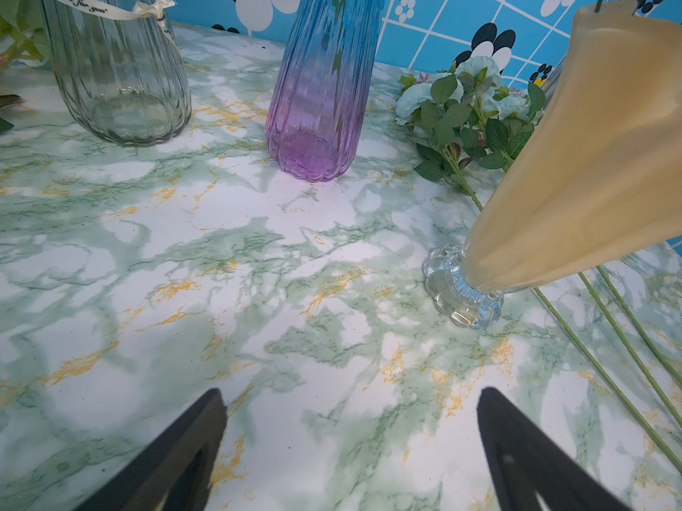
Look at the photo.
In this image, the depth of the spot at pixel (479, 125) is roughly 0.469 m.
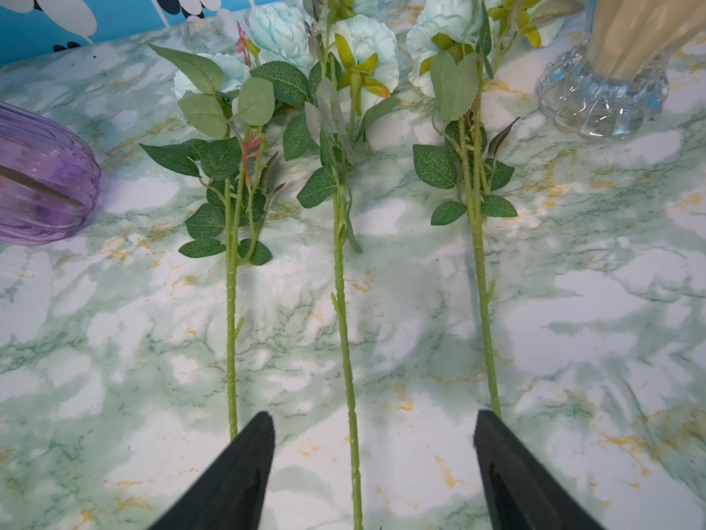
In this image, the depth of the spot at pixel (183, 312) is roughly 0.237 m.
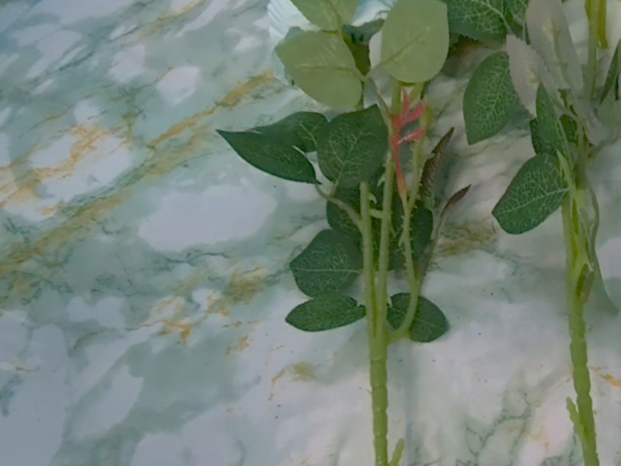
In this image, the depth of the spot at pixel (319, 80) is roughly 0.296 m.
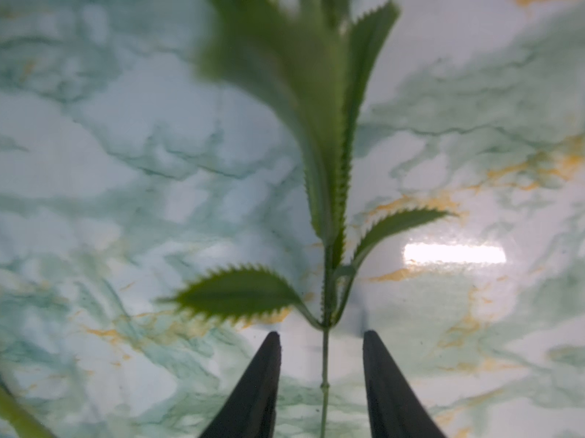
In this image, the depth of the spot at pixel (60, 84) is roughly 0.077 m.
